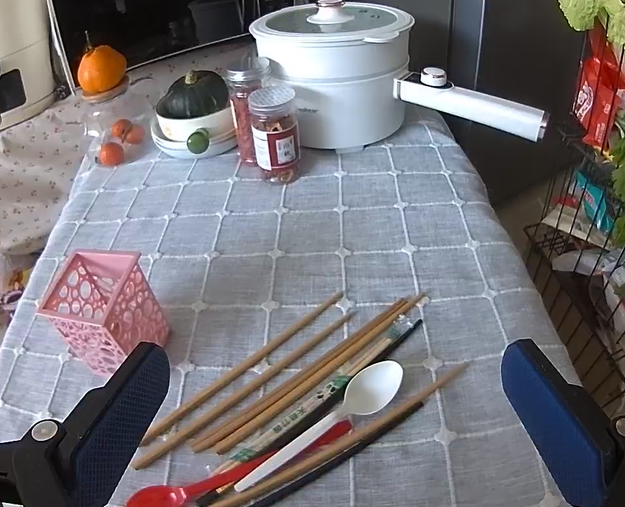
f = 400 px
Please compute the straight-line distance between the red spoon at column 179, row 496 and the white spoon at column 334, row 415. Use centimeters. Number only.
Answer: 14.1
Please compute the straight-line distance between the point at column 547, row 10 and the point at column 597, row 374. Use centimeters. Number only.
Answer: 66.3
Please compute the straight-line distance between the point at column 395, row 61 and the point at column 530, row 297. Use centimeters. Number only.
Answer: 34.6
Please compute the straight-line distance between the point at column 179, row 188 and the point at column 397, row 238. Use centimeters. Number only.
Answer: 31.0
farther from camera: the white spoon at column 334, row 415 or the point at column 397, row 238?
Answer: point at column 397, row 238
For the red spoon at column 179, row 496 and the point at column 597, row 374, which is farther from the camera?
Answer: point at column 597, row 374
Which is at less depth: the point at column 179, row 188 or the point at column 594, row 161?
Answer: point at column 594, row 161
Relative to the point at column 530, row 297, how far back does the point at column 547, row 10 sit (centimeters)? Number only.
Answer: 21.3
